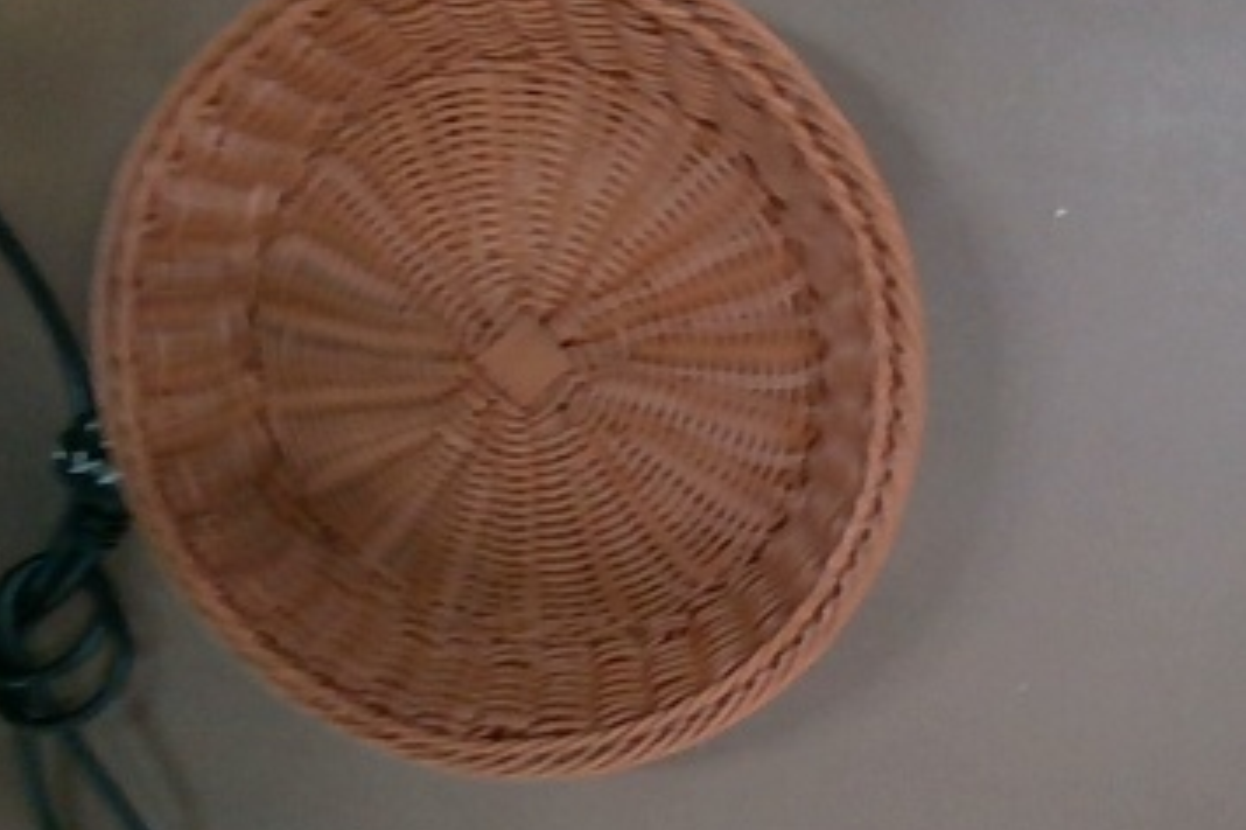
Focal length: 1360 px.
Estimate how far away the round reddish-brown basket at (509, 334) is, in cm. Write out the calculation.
Real size ≈ 28.9 cm
Opposite edges: (254, 7), (770, 696)
Apparent size = √((770 - 254)² + (696 - 7)²) = 861 px
Distance from the camera = focal length · real size / apparent size = 1360 · 28.9 / 861 = 45.6 cm
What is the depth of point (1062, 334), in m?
0.500
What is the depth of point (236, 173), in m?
0.482
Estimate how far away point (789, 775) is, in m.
0.545
